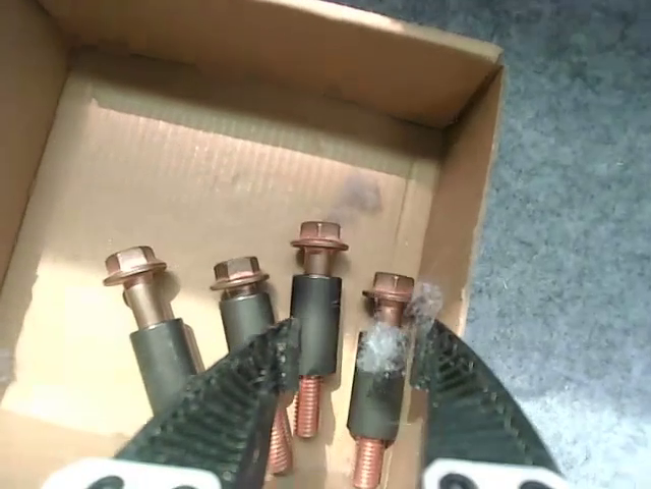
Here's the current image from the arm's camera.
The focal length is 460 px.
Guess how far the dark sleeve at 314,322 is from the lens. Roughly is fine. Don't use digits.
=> Sixteen centimetres
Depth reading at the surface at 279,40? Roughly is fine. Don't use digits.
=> Fifteen centimetres
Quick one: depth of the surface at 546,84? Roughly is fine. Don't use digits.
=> Nineteen centimetres
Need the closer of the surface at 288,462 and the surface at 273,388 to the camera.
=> The surface at 273,388
